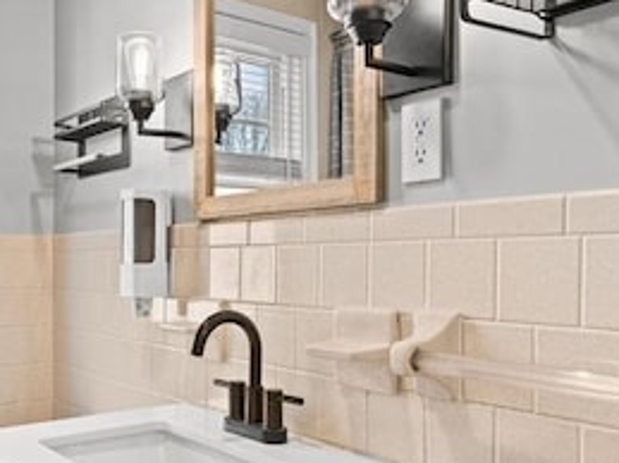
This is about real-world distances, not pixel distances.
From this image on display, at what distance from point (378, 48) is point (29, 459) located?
94 centimetres

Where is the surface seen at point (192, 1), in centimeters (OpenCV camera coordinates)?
(-29, -56, 177)

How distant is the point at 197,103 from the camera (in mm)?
1708

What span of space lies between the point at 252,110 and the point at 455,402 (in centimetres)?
76

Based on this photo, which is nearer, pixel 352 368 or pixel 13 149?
pixel 352 368

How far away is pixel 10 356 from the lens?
2.28 metres

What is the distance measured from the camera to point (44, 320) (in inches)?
92.8

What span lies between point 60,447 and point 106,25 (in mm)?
1284

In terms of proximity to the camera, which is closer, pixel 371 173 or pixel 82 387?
pixel 371 173

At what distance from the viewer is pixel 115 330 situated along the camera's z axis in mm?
2011

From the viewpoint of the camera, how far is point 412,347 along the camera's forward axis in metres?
1.12

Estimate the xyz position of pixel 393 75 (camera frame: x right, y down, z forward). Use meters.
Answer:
(0.13, -0.26, 1.27)

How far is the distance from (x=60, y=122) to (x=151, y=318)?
82 cm

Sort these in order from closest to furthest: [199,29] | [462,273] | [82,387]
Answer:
[462,273] → [199,29] → [82,387]

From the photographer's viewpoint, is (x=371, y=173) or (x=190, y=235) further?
(x=190, y=235)

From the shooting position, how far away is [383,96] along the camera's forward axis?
1.29 metres

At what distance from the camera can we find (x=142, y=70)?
1.77 m

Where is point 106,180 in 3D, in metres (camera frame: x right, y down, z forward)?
(-0.61, -0.15, 2.11)

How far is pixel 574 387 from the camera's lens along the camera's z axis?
91 cm

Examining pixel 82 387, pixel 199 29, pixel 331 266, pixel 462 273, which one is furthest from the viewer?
pixel 82 387

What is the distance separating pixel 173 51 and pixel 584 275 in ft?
3.94

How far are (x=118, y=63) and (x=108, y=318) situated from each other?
717mm

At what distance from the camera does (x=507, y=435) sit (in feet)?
3.56
